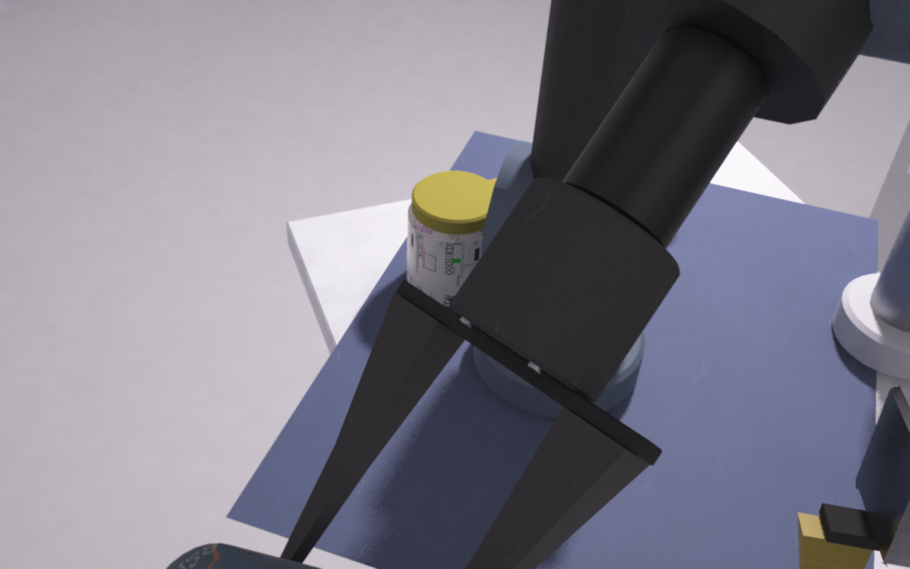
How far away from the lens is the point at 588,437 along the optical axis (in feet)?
0.943

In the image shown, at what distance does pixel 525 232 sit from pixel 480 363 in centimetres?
44.3

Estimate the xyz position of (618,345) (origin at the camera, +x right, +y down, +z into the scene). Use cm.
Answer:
(5.3, 2.0, 30.5)

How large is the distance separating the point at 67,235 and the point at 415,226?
1701mm

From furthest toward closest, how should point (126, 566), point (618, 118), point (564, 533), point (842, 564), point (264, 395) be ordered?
point (264, 395) → point (126, 566) → point (842, 564) → point (618, 118) → point (564, 533)

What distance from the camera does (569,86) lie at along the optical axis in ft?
1.912

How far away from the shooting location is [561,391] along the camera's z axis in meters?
0.302

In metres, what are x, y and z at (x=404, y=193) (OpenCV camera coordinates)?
(-0.128, -0.232, 2.406)

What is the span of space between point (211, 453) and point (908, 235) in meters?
1.353

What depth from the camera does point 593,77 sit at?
1.876ft

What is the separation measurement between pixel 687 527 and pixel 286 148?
6.757 feet

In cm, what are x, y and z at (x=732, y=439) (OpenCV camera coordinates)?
(21.1, 11.8, 71.4)

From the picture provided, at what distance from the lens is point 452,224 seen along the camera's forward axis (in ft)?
2.466

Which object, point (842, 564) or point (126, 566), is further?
point (126, 566)

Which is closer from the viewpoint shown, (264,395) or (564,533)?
(564,533)

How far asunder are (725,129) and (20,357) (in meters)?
1.893

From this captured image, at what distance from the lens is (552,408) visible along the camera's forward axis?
71.1 cm

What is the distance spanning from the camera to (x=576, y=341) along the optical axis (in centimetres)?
29.6

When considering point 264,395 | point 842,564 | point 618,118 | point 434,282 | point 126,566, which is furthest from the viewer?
point 264,395

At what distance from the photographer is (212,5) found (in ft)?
10.445

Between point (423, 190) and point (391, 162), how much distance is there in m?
1.755

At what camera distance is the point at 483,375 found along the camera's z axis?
74.2 cm
